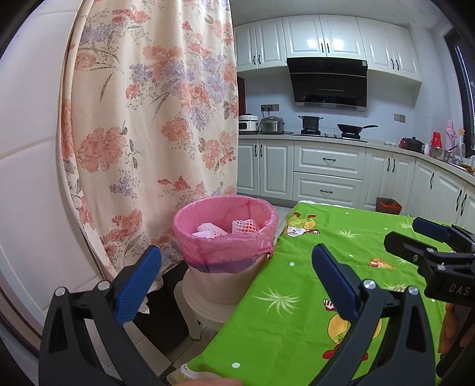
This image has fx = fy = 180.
lens-to-pink plastic bag distance	320 mm
the pink plastic bag width	207 mm
